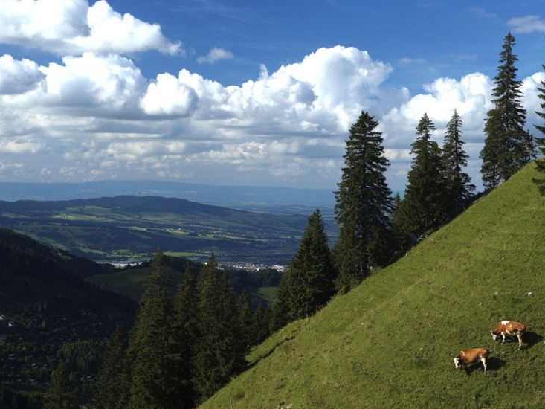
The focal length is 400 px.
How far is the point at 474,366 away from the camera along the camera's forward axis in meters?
23.7

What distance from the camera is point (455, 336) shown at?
2652cm

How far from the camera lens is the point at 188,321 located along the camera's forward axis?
179ft

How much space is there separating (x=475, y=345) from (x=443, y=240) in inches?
1064

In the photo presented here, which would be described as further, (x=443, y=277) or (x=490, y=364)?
(x=443, y=277)

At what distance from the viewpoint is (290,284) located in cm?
6794

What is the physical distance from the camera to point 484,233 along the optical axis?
3778 centimetres

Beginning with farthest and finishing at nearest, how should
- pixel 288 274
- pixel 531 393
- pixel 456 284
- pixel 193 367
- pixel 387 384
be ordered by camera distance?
1. pixel 288 274
2. pixel 193 367
3. pixel 456 284
4. pixel 387 384
5. pixel 531 393

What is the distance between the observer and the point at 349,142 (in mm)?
56096

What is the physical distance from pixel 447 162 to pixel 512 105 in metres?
13.1

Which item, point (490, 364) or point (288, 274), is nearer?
point (490, 364)

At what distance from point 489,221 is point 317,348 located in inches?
1025

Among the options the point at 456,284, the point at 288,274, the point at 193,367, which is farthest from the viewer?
the point at 288,274

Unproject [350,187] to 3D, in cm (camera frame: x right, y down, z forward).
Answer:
(1078, -231, 5547)

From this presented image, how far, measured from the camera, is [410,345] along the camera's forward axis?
28.0m

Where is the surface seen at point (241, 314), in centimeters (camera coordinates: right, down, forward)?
(-617, 2164, 7884)

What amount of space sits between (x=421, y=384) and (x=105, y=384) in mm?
60692

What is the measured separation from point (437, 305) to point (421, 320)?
5.94 ft

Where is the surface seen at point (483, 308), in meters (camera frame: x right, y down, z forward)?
(14.45, 7.15, 27.64)

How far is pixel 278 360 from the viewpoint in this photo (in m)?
44.7

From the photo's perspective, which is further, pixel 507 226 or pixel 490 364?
pixel 507 226

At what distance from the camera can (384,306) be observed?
3718 centimetres

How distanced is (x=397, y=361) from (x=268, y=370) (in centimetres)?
1970
